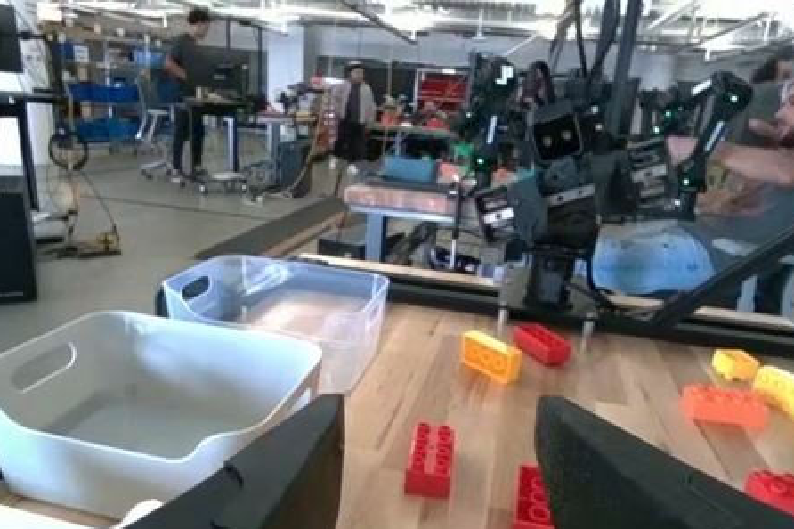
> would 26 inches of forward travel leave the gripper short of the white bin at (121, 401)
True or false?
false
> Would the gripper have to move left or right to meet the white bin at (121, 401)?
left
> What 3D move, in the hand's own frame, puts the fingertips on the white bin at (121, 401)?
9.3 inches to the left; 6.4 inches down; 12.6 inches forward
